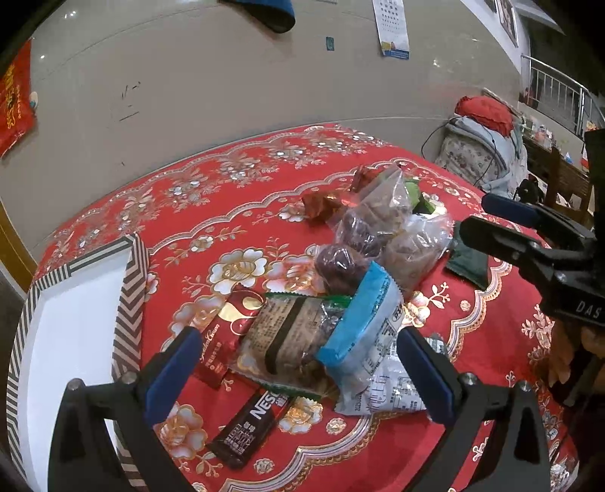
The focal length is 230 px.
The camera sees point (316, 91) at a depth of 53.7 cm.
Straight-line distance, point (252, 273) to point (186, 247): 9.4 cm.
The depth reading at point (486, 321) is 15.2 cm.
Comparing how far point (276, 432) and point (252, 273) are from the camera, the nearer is point (276, 432).
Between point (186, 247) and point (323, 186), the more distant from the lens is point (323, 186).
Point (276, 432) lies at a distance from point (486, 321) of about 19.2 cm.
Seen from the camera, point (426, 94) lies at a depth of 72.4 cm.
